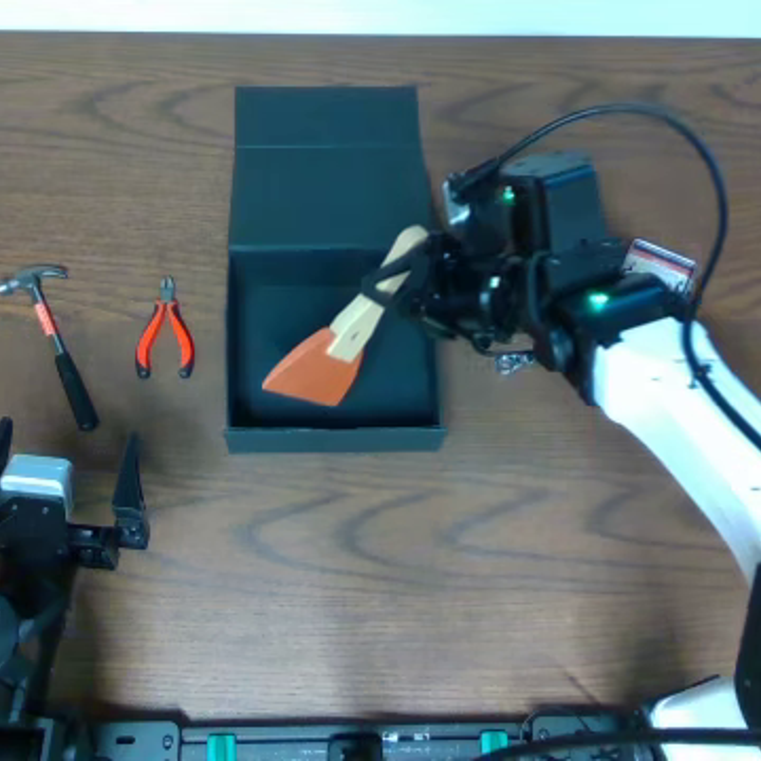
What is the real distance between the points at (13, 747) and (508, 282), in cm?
45.9
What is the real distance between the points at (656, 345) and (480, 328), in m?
0.176
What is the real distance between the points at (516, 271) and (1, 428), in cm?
40.4
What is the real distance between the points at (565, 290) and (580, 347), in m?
0.055
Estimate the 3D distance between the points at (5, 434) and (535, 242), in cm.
41.9
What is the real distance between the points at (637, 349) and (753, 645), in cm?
17.8
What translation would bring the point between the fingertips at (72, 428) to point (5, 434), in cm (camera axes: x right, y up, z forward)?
-4.8, -0.4, -1.4
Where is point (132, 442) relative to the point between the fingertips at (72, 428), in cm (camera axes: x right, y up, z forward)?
4.9, -1.1, -1.2
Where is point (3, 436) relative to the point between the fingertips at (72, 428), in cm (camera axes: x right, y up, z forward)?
-4.8, -0.6, -1.9
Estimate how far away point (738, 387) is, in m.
0.536
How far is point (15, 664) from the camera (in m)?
0.601
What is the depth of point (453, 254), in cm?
72.3
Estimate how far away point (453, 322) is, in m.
0.733
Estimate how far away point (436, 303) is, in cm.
71.3
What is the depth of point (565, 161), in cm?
65.1
